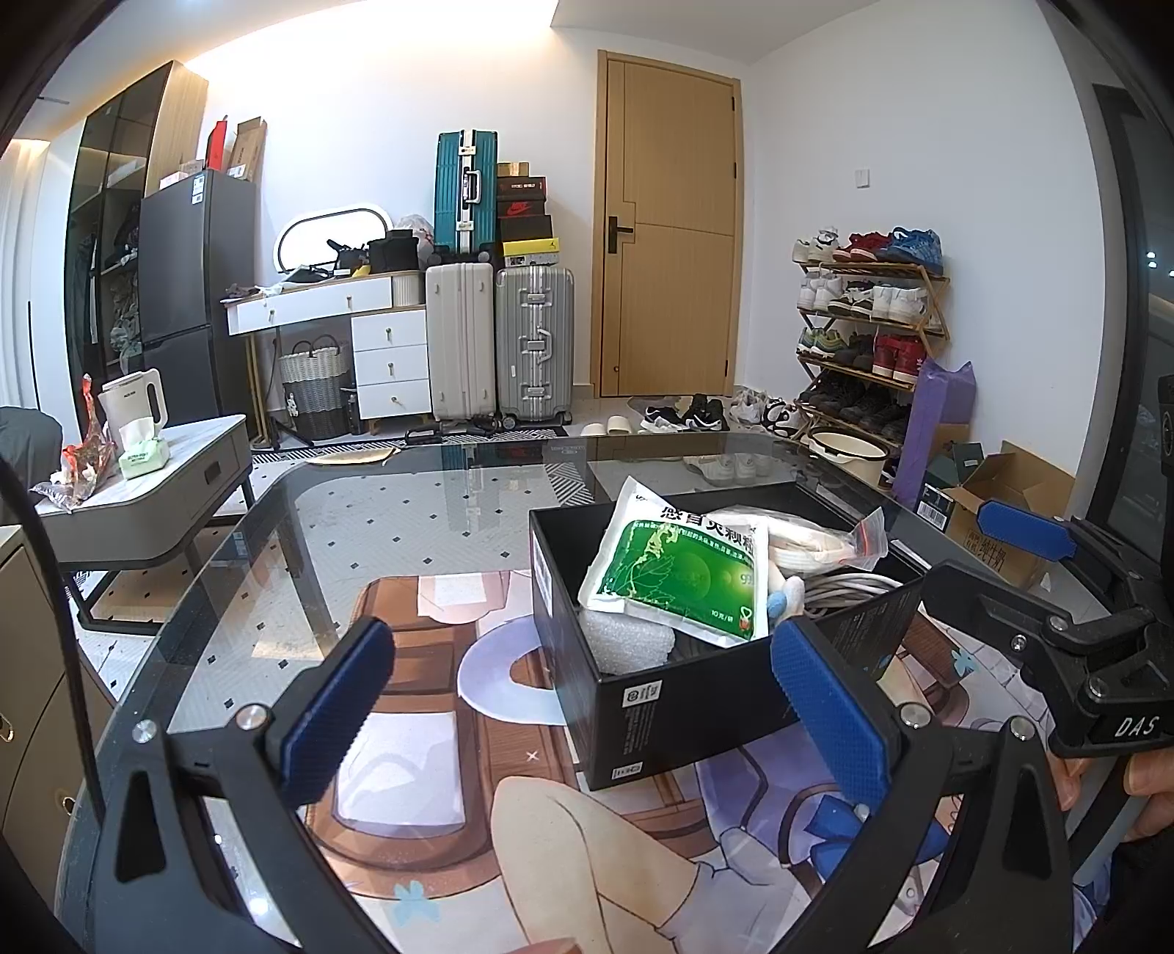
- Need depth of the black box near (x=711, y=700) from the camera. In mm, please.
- 146 millimetres
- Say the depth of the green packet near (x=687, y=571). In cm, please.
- 18.0 centimetres
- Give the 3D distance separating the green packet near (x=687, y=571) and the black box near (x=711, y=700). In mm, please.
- 55 millimetres
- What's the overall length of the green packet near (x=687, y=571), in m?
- 0.076 metres
